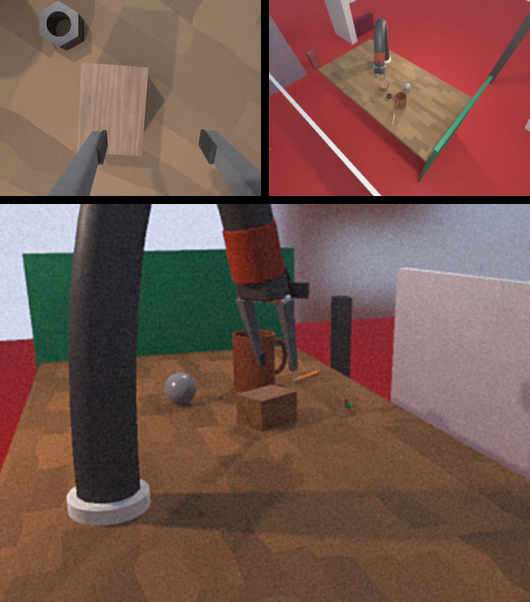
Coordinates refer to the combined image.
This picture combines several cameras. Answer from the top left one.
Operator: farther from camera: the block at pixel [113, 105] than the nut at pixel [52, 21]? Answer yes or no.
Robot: No
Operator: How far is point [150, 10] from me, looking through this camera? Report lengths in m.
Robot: Somewhere near 0.187 metres.
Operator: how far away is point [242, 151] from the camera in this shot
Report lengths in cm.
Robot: 19.8 centimetres from the camera.
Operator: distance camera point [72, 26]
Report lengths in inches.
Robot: That's 6.7 inches.
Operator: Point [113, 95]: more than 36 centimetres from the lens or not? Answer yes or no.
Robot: No
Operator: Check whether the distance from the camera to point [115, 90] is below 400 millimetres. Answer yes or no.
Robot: Yes
